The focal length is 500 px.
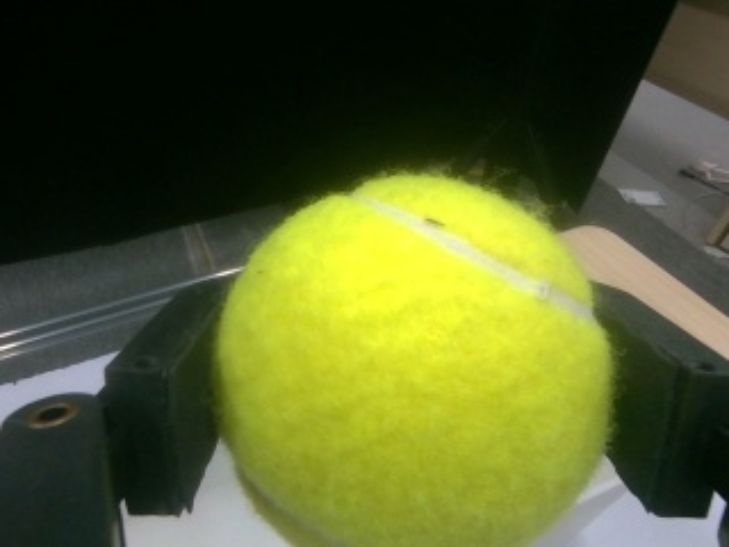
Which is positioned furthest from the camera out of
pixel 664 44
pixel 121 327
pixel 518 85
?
pixel 664 44

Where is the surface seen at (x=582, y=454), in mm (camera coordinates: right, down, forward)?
(33, 28, 76)

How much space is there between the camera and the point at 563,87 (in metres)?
1.23

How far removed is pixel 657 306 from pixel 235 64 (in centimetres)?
91.6

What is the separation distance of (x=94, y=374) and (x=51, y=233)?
3.304 feet

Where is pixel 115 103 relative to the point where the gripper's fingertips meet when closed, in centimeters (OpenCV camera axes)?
(-50.4, -34.5, 86.0)

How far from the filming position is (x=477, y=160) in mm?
1389

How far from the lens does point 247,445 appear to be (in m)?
0.08

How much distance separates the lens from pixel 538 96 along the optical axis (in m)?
1.29

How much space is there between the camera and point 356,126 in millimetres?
1228

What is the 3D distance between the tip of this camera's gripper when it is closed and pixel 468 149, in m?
1.37

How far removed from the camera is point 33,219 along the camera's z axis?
1072 millimetres

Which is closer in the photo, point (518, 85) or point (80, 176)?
point (80, 176)

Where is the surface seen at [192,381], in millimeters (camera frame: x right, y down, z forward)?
(-26, 16, 73)

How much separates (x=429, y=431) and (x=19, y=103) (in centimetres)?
111.9

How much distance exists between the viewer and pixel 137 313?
1.20m

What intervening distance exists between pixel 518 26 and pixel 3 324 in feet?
4.63

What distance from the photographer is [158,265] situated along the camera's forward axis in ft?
4.33

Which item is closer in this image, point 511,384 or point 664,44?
point 511,384

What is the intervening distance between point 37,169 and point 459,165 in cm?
102.6

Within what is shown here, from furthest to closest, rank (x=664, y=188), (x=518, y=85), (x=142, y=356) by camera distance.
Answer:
(x=664, y=188)
(x=518, y=85)
(x=142, y=356)

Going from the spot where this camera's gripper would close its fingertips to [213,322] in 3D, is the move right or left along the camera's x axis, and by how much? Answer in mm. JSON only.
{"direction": "left", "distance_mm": 32}

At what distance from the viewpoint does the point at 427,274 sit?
7.0 cm

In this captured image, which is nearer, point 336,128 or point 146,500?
point 146,500

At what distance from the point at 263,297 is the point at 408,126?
1.27m

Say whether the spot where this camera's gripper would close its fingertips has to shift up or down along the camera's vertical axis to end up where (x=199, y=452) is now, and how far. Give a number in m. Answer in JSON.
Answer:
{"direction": "down", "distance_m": 0.022}

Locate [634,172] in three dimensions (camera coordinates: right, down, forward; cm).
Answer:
(96.7, -36.4, 178.7)
